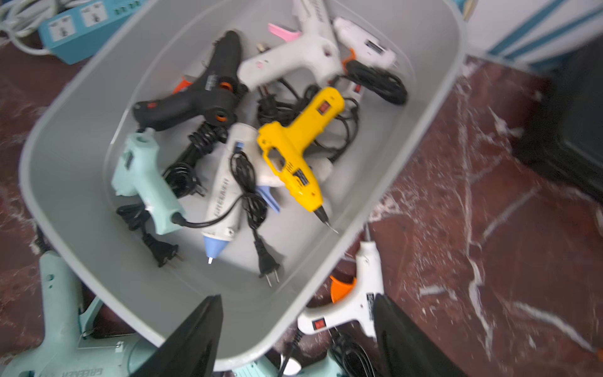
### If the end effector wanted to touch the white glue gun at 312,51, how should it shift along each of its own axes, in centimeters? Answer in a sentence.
It needs 2.0 centimetres to the right, 11.1 centimetres up and 26.9 centimetres forward.

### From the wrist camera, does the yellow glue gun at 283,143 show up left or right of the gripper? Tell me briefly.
Confirmed: left.

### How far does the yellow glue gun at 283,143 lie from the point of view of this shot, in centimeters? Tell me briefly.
24.2 centimetres or so.

